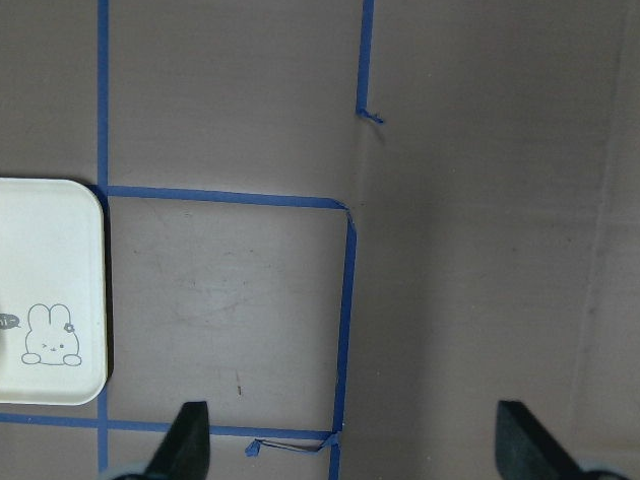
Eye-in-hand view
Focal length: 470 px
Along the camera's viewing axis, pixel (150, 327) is 467 mm out.
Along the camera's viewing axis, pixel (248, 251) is 456 mm out.
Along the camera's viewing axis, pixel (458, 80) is 434 mm out.
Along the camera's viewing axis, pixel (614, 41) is 430 mm out.
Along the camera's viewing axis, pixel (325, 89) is 434 mm out.
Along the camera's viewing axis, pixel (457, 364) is 474 mm out.
